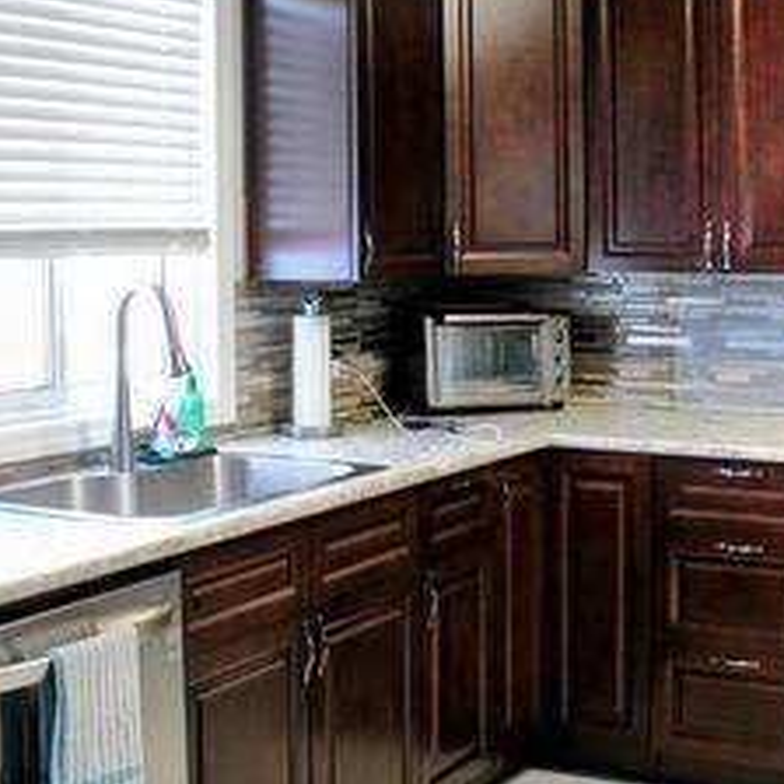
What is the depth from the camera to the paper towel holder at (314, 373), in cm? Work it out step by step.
Edge pixels: (312, 292), (311, 437)
Real size across the view ≈ 34.7 cm
Size in the image = √((312 - 311)² + (437 - 292)²) = 145 px
Focal length ≈ 1650 px
Depth = focal length × real size / size in the image = 1650 × 34.7 / 145 = 394.9 cm
